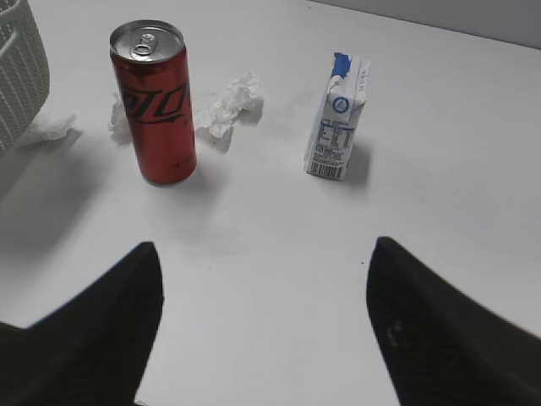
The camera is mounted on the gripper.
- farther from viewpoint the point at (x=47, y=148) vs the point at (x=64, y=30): The point at (x=64, y=30)
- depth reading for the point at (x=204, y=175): 41.1 cm
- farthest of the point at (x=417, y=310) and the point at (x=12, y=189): The point at (x=12, y=189)
